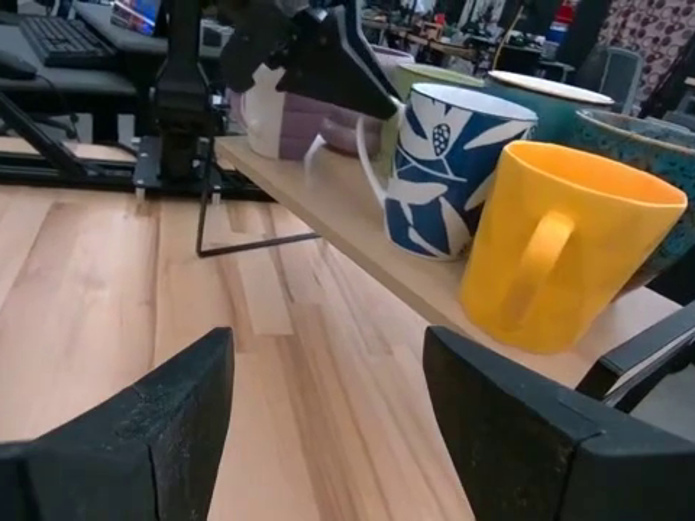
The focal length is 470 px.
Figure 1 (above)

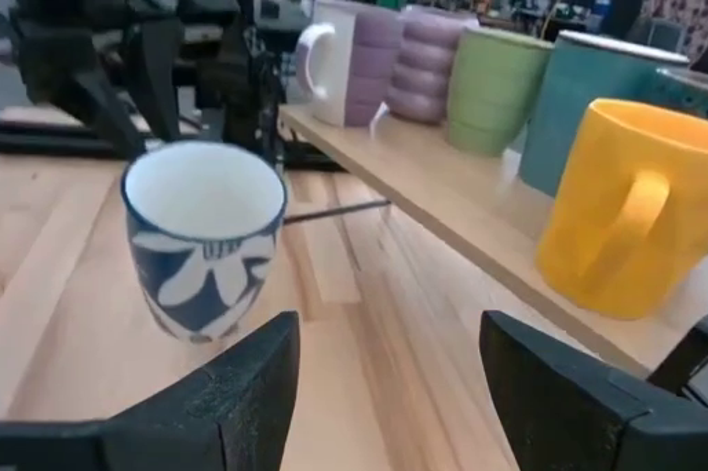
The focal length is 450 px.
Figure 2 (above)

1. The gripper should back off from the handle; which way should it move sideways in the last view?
left
